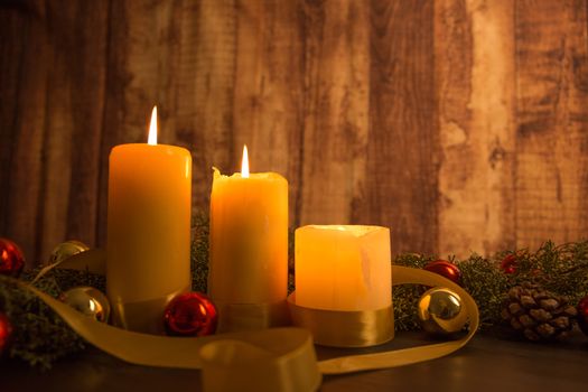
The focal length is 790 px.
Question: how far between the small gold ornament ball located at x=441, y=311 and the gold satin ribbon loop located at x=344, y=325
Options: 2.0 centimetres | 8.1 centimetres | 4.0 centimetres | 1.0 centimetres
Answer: 8.1 centimetres

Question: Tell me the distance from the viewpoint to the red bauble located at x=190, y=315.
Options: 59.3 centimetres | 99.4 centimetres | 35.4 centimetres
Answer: 59.3 centimetres

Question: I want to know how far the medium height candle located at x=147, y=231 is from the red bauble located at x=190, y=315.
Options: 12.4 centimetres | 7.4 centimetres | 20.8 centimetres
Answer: 7.4 centimetres

